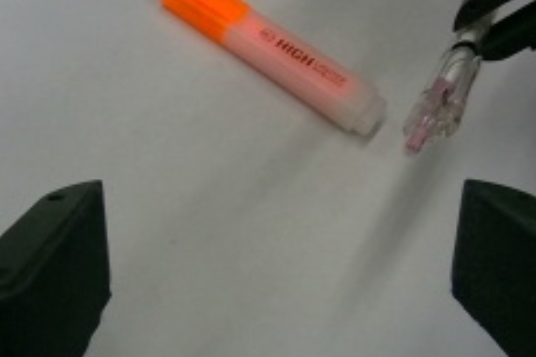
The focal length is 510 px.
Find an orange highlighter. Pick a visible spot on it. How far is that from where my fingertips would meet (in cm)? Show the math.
Where the fingertips would meet: pixel (284, 209), depth: about 11.4 cm
Orange highlighter: pixel (306, 73), depth: about 23.2 cm
Ahead = object depth - fingertip depth = 23.2 - 11.4 = 11.8 cm
Right of the fingertips: about 2.0 cm
Down from the fingertips: about -5.4 cm
Straight-line distance = sqrt(ahead^2 + right^2 + down^2) = sqrt(11.8^2 + 2.0^2 + (-5.4)^2) = 13.1 cm
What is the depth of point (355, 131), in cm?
23.9
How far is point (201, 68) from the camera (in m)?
0.240
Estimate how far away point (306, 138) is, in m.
0.232
